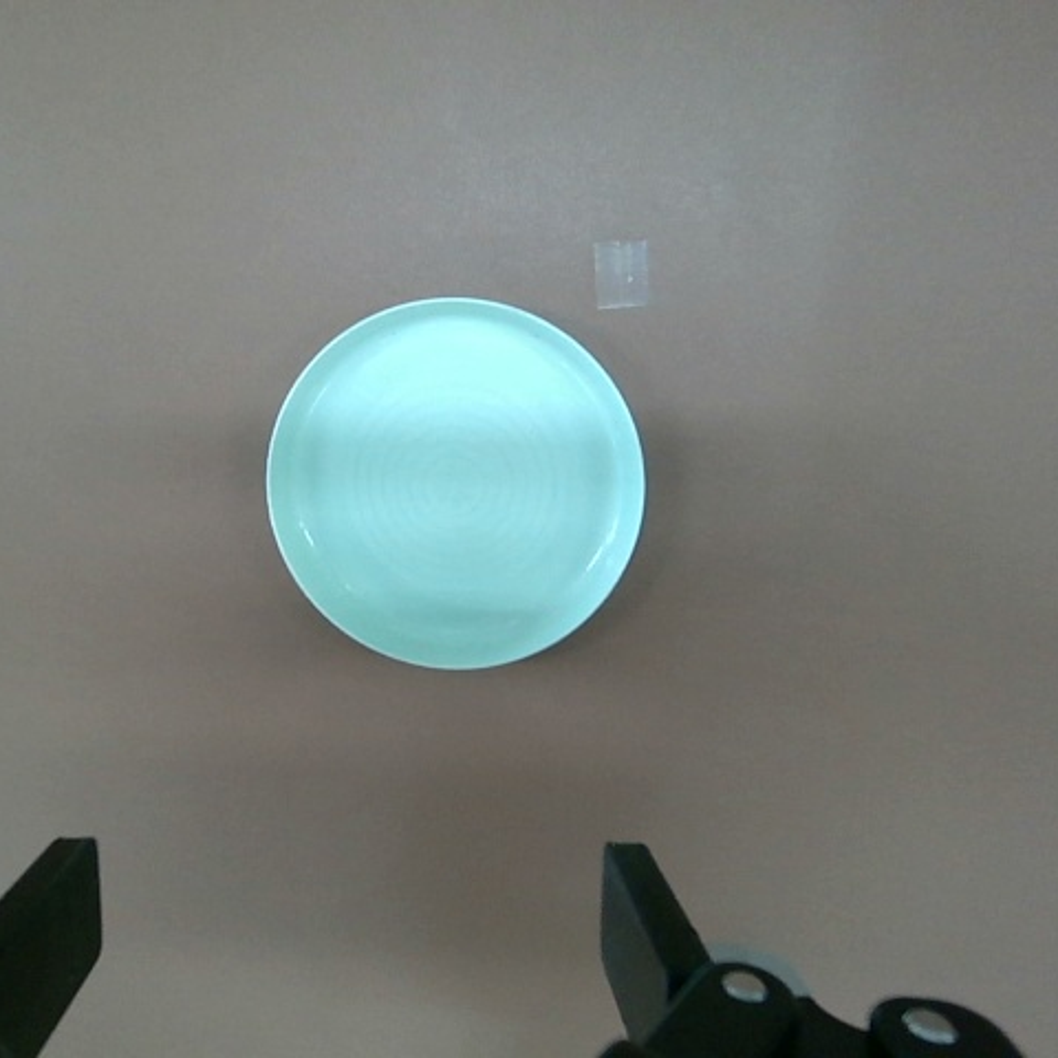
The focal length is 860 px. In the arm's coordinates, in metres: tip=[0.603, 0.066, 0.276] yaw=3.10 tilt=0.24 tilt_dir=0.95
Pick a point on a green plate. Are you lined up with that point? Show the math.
Green plate: at (457, 486)
Going straight down, the gripper lands at: (461, 501)
Error right in the image ≈ -0.002 m
Error up in the image ≈ 0.008 m
Image right, in the arm's axes = (cos(yaw), sin(yaw)) = (cos(3.10), sin(3.10)) = (-0.999, 0.042)
Image up, in the arm's axes = (-sin(yaw), cos(yaw)) = (-0.042, -0.999)
Move = error right * image right + error up * image up = -0.002 * (-0.999, 0.042) + 0.008 * (-0.042, -0.999) = (0.002, -0.008) m
Target = tip + move = (0.603, 0.066) + (0.002, -0.008) = (0.605, 0.058) m
Distance to move = sqrt(0.002^2 + (-0.008)^2) = 0.008 m
Lined up (within 0.02 m)? 0.008 < 0.02, so yes
